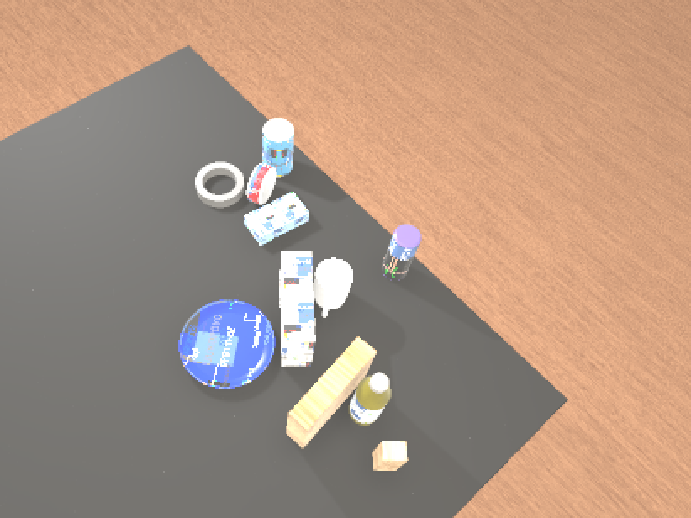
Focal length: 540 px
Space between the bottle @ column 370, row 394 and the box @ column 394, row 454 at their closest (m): 0.050
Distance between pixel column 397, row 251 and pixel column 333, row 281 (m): 0.152
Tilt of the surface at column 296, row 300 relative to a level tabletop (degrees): 0
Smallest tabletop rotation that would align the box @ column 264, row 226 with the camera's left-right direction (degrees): 35
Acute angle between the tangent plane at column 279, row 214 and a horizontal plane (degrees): 1
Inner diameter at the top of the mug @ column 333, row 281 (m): 0.069
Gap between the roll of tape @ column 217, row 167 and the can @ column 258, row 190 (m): 0.022
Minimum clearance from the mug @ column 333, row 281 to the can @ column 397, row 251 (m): 0.089
